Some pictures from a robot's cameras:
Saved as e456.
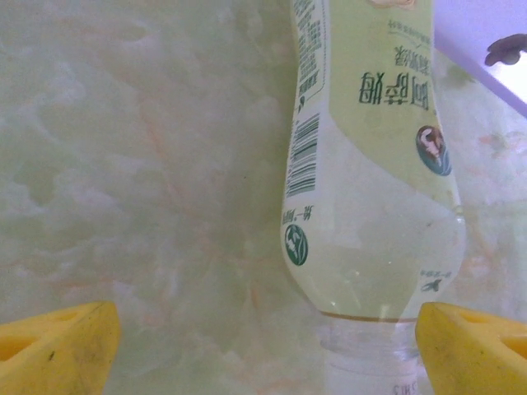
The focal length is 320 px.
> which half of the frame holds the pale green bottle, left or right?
right
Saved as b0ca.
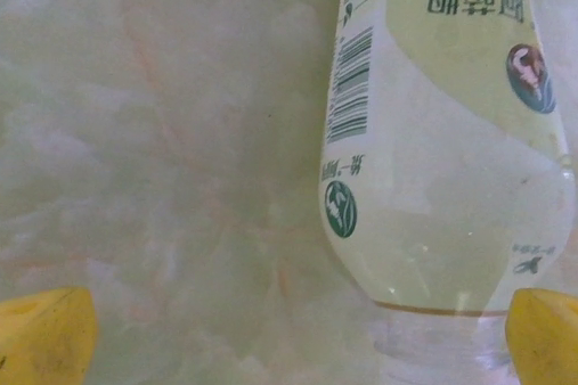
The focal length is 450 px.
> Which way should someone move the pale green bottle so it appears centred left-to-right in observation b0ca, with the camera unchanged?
left
